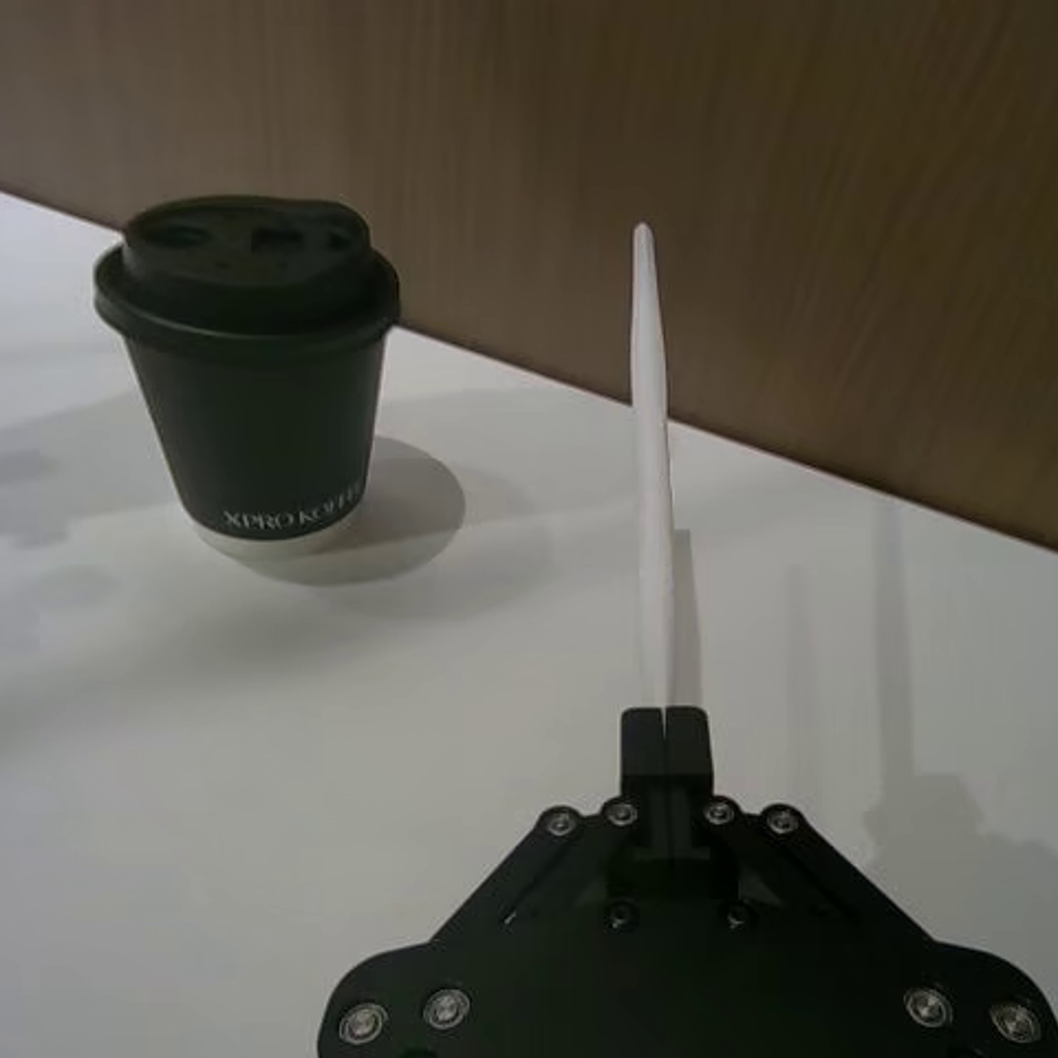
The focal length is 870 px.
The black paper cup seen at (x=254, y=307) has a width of 0.084 m.
